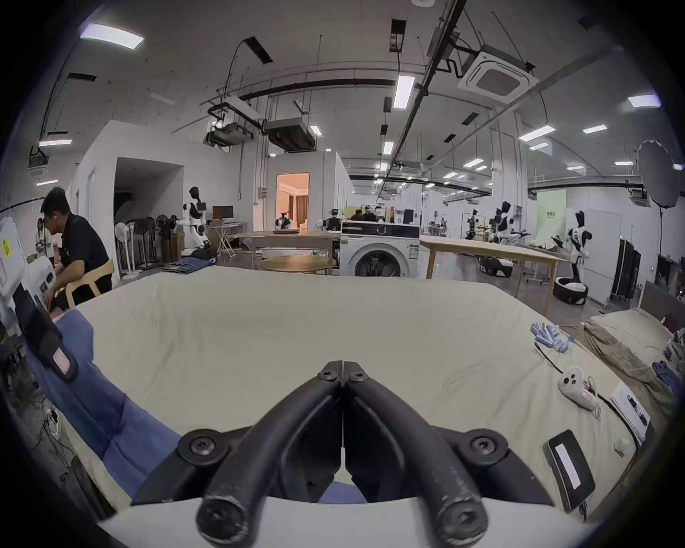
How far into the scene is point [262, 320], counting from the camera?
About 543 millimetres
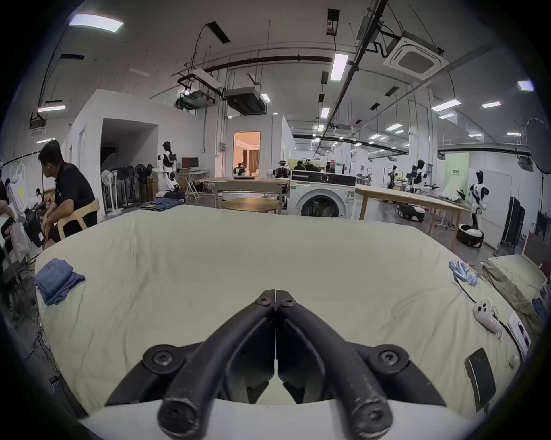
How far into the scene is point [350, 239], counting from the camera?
About 664 millimetres
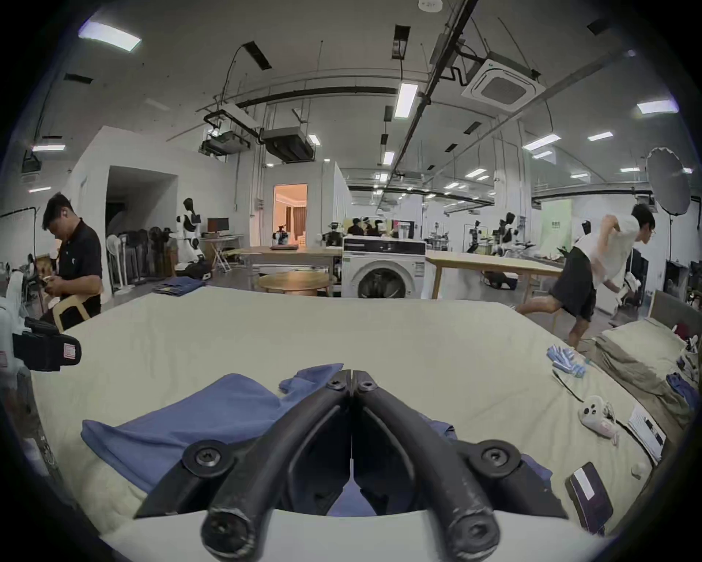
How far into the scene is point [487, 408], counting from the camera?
About 306 millimetres
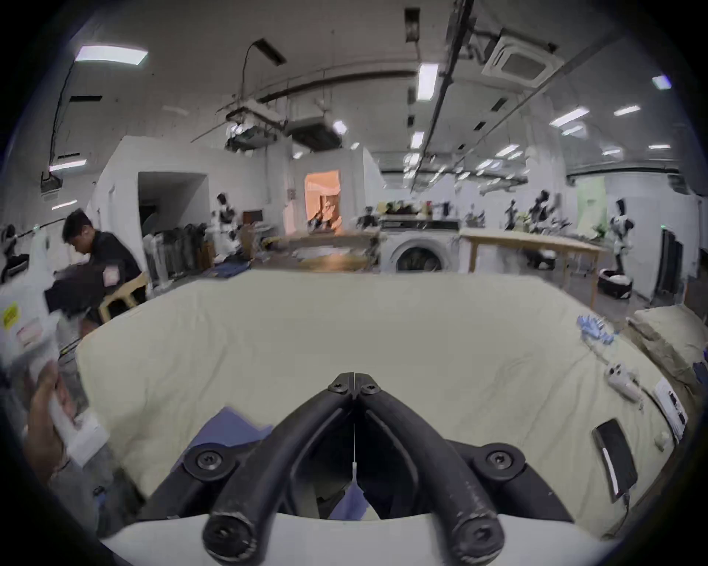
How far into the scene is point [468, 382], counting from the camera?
About 315 millimetres
